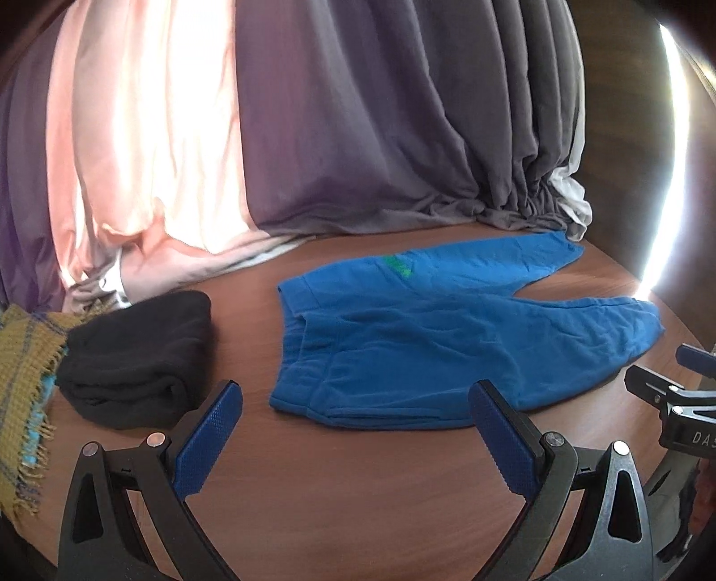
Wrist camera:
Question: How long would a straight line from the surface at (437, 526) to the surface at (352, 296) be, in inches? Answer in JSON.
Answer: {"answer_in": 11.3}

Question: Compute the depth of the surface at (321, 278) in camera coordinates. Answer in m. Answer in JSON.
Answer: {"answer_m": 0.401}

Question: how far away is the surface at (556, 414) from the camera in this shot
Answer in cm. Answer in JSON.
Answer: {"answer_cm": 20.6}

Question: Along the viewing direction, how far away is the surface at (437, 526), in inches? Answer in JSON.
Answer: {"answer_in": 5.9}

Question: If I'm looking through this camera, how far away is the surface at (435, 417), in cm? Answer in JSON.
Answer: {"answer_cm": 21.9}

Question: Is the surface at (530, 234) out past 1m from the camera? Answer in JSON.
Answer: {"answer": false}

